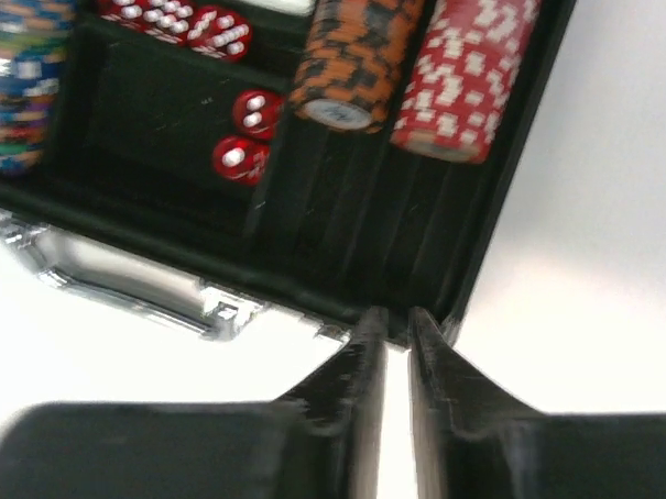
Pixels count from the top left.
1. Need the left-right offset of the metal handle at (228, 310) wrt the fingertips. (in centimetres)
My estimate is 7.7 centimetres left.
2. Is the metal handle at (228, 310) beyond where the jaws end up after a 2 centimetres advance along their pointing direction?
Yes.
